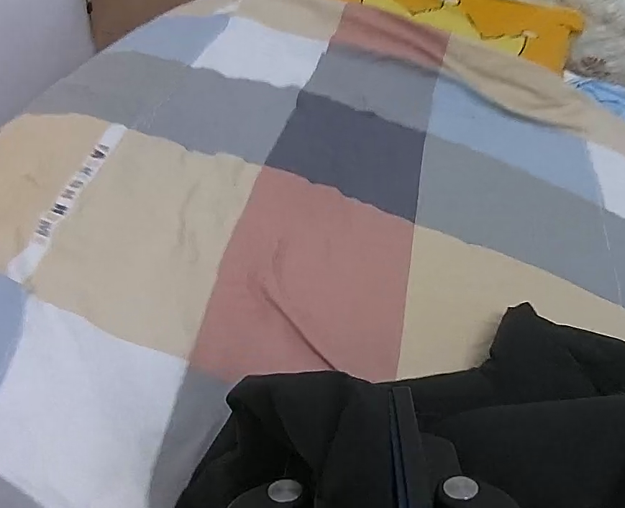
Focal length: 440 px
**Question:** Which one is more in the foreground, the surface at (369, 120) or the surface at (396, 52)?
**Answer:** the surface at (369, 120)

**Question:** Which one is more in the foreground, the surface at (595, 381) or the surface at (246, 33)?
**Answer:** the surface at (595, 381)

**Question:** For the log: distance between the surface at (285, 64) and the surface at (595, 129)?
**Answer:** about 0.52m

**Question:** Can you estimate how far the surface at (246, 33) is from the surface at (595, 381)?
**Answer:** about 0.68m

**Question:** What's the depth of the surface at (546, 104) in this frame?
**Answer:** about 0.63m

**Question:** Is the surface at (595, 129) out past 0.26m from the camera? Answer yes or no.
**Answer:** yes

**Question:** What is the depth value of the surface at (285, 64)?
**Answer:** about 0.62m

